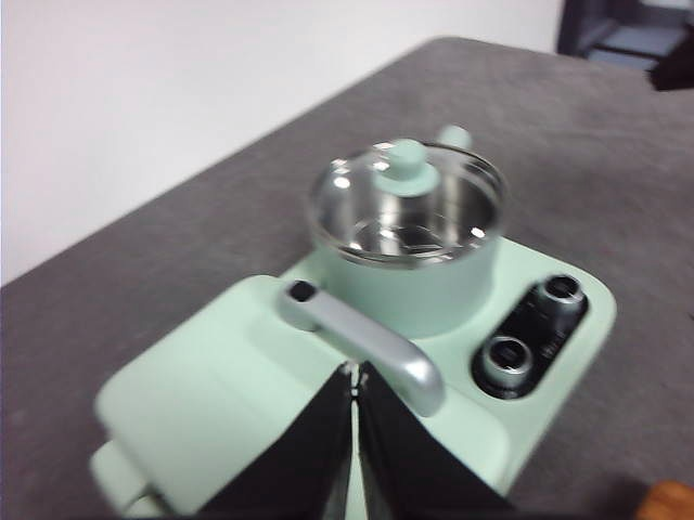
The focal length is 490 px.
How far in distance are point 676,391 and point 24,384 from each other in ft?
1.924

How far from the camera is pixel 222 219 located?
2.096 ft

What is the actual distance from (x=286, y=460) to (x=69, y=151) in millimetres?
626

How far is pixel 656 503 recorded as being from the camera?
312 mm

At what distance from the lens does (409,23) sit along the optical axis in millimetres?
959

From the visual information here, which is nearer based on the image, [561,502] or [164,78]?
[561,502]

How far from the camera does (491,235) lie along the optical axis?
0.361 metres

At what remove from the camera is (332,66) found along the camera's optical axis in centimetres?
85.3

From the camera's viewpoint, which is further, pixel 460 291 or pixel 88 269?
pixel 88 269

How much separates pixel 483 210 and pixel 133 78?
467 mm

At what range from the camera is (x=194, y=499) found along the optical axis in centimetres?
29.3

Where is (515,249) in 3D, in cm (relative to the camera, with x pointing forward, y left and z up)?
(46.6, -15.2, 1.0)

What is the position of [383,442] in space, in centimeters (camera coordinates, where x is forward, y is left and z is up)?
(8.3, -0.5, -3.1)

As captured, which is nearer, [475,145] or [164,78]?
[164,78]

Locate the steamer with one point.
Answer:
(408, 255)

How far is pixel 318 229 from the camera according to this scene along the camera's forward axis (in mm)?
377

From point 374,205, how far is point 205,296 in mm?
218

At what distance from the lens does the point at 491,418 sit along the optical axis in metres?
0.310
